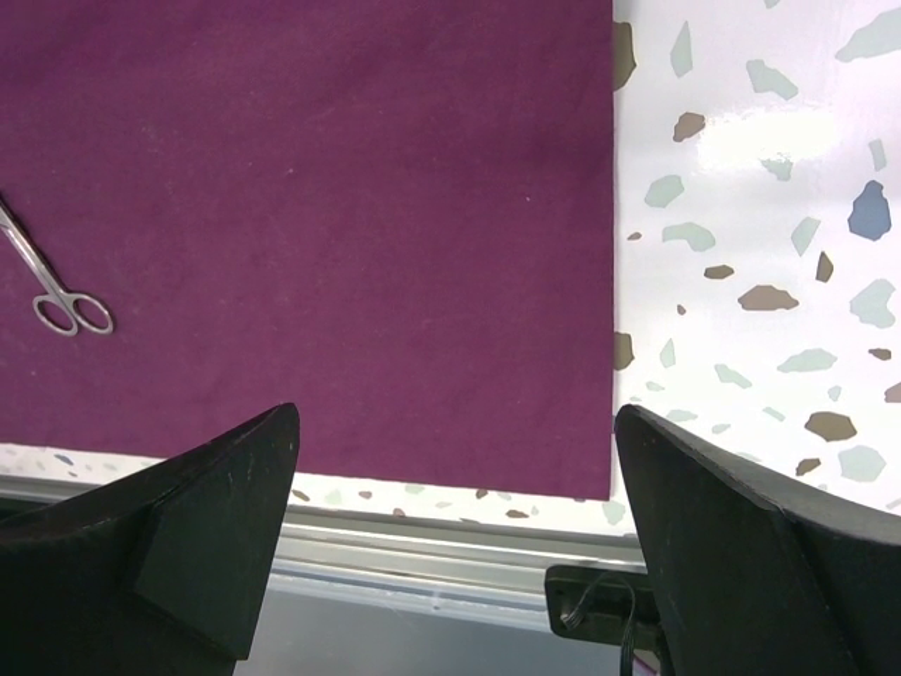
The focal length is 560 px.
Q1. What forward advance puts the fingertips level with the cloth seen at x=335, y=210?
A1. 0.114 metres

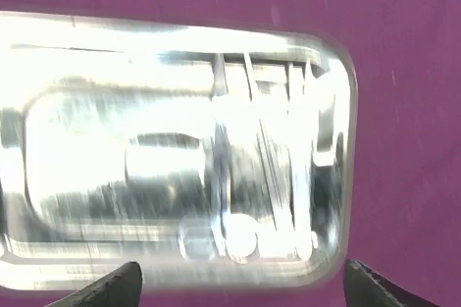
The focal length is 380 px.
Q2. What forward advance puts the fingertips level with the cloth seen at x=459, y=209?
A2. 0.103 metres

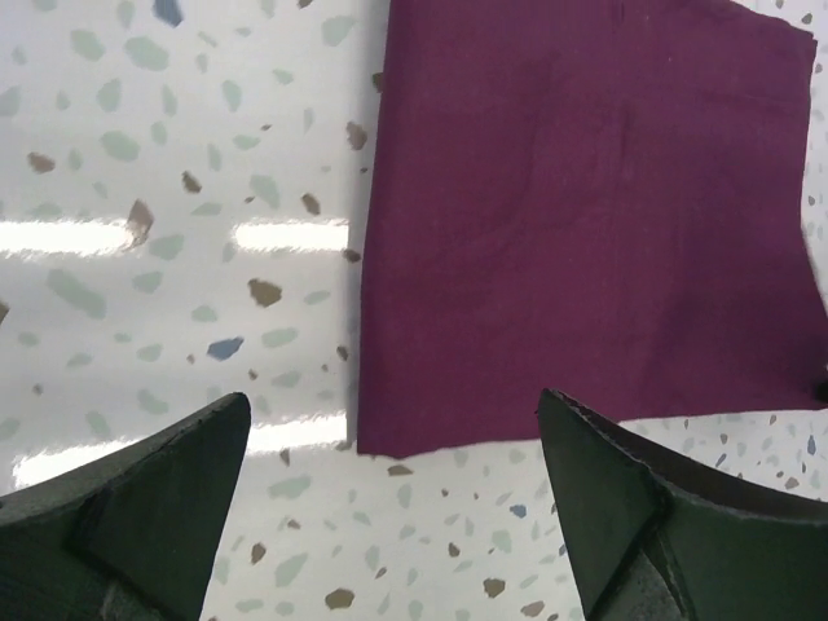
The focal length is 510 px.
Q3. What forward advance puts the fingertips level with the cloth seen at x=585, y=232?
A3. 0.209 metres

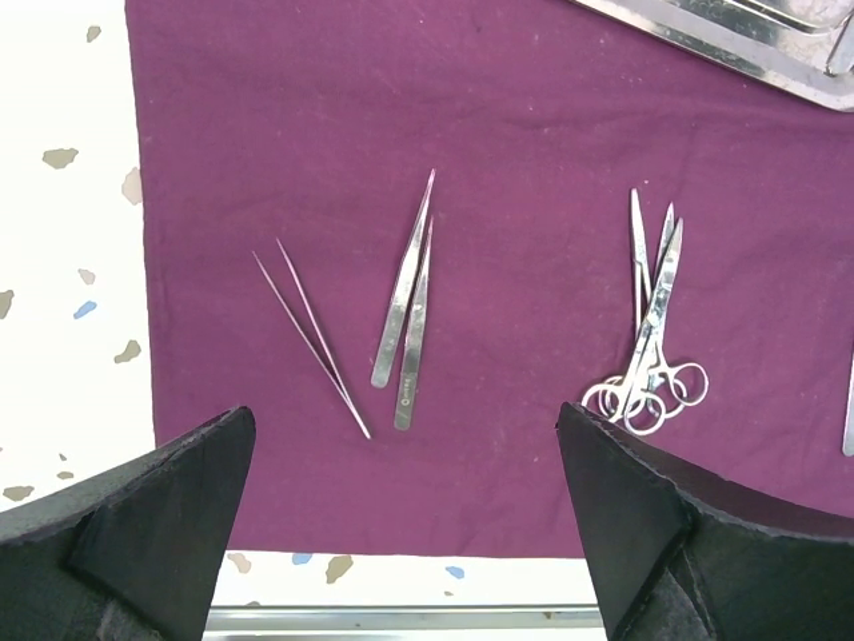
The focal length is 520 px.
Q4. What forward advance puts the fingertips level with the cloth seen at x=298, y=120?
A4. 0.191 metres

